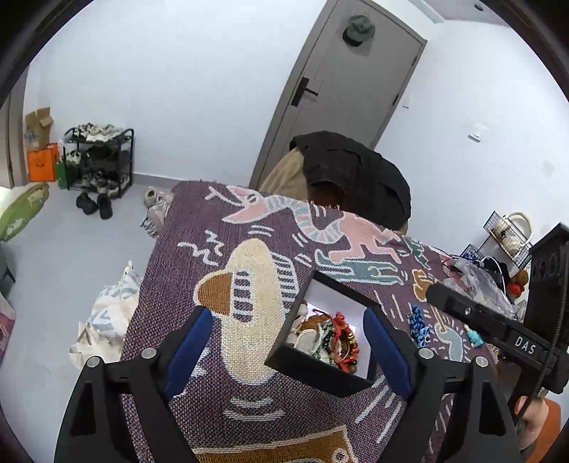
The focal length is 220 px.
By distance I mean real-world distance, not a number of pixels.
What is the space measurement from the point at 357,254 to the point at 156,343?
0.40 m

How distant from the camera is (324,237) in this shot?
444 mm

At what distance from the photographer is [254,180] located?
5.630ft

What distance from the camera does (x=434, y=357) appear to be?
0.07m

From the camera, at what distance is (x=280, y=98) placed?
4.230 ft

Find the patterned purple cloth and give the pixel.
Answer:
[199, 256]

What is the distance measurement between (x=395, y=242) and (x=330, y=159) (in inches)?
12.11

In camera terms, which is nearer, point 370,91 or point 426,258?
point 426,258

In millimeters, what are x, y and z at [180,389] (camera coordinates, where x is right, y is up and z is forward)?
(-43, -57, 68)

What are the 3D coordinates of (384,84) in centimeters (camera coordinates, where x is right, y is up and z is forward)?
(77.8, 128.9, 124.1)

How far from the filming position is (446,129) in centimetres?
94.4

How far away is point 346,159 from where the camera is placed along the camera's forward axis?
0.63m

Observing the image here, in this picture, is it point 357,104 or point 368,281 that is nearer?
point 368,281

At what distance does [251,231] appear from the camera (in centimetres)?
37.4

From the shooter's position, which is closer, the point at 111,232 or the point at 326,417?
the point at 326,417

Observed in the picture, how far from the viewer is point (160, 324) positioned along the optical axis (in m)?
0.19

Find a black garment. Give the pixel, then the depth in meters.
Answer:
[355,170], 0.654 meters

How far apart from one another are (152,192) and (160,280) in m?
1.51

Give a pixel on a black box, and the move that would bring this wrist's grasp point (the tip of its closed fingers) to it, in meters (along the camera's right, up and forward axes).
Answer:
(312, 370), offset (0.026, -0.083, 0.057)

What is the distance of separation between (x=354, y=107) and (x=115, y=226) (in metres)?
1.92

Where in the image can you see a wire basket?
[505,235]
